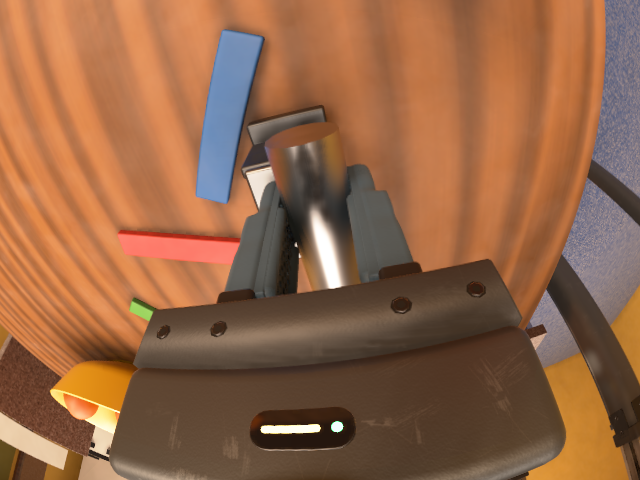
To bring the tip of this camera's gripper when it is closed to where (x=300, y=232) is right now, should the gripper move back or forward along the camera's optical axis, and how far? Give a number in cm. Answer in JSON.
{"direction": "back", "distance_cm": 2.1}

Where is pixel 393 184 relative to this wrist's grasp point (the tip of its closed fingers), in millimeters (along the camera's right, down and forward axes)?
(54, -17, 56)

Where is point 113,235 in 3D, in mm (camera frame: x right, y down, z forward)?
(-197, -4, 232)

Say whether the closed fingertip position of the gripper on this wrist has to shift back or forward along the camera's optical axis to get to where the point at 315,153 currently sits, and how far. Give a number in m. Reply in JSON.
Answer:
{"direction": "back", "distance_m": 0.045}

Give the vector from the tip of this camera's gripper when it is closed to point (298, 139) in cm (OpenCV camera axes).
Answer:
(-0.9, -1.6, -4.1)

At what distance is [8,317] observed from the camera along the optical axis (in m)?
0.364

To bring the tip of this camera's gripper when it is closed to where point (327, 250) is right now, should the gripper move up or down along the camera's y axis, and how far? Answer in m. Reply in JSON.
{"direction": "down", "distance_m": 0.028}

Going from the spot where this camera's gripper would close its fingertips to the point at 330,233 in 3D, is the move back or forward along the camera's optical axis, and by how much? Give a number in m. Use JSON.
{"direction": "back", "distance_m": 0.024}

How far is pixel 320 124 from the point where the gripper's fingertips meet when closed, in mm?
40

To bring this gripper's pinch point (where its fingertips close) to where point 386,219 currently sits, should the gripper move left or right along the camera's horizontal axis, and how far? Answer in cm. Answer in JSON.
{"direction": "right", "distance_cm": 2.3}

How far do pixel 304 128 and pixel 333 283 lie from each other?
0.076 meters

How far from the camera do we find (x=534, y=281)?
28.7 centimetres

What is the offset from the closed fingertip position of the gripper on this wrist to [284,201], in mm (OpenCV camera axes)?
(-16, 6, -25)

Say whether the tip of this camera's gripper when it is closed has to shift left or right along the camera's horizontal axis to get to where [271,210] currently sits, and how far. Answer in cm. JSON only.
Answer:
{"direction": "left", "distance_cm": 2.1}

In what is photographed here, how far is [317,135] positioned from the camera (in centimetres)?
10.9

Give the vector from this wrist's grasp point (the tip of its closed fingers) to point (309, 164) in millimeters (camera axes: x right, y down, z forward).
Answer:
(-4, -5, -44)

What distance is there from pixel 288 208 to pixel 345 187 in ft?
0.086

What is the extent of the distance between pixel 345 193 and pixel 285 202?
26 mm

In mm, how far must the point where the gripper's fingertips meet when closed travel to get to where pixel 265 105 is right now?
73

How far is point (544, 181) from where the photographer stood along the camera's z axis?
202 mm
